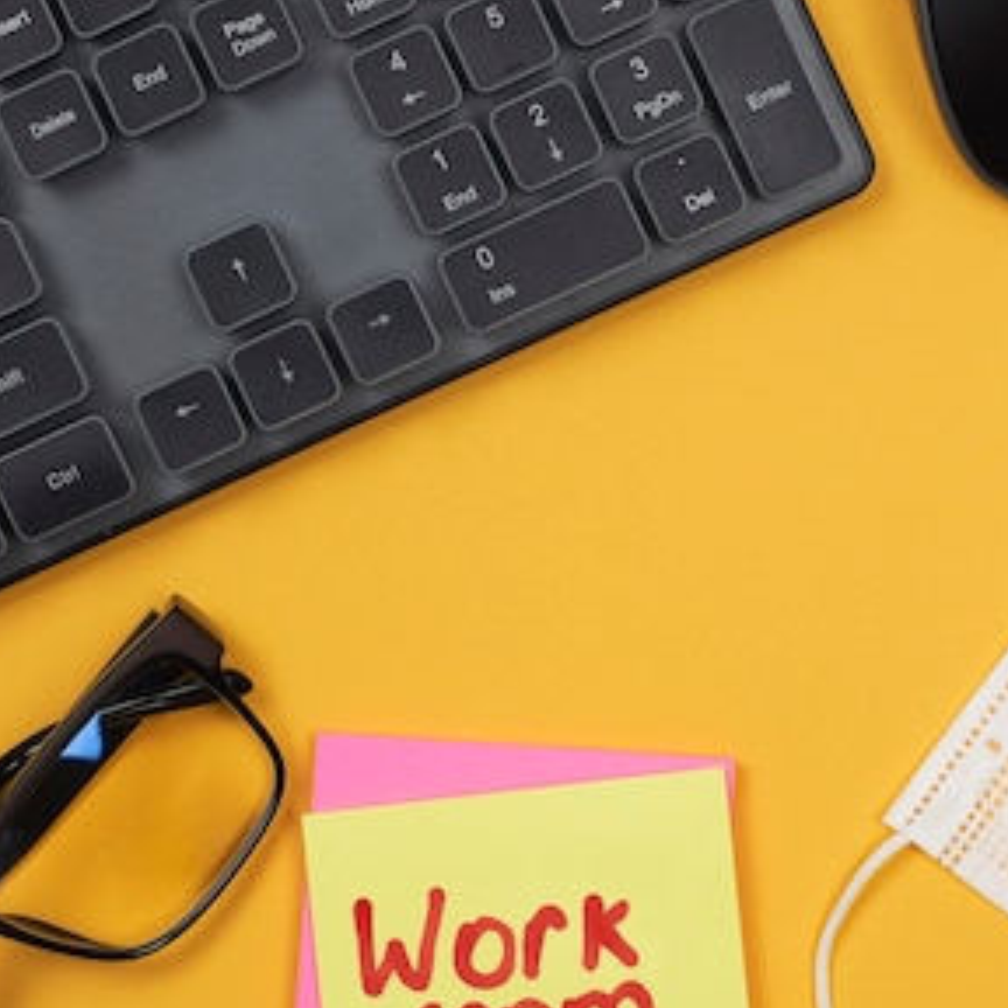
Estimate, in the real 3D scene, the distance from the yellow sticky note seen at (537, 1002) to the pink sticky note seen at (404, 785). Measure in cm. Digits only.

4.5

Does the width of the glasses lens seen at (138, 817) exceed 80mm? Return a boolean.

false

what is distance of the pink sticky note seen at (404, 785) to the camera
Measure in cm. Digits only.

56.1

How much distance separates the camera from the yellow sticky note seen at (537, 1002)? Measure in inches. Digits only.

22.0

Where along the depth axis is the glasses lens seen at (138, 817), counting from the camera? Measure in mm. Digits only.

573

